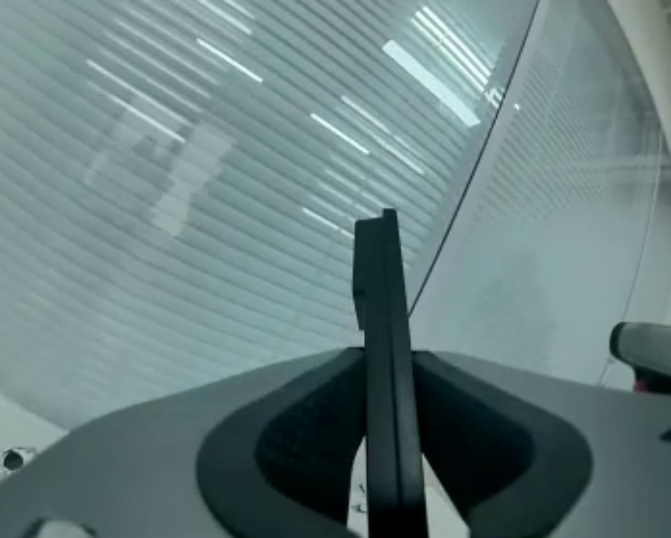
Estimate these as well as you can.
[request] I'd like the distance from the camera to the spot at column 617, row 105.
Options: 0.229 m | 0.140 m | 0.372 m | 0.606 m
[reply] 0.606 m
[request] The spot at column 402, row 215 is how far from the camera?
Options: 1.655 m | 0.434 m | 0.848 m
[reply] 0.434 m
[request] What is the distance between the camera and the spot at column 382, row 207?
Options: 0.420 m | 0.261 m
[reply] 0.420 m
